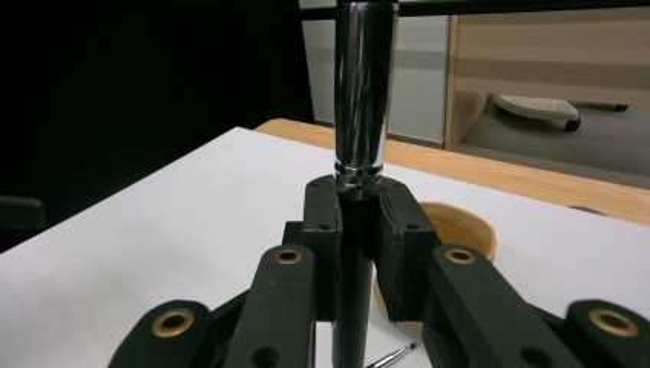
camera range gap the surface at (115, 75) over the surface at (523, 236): 805mm.
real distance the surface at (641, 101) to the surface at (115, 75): 1764mm.
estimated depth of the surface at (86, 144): 1104mm.
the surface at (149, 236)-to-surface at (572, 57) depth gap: 742mm.
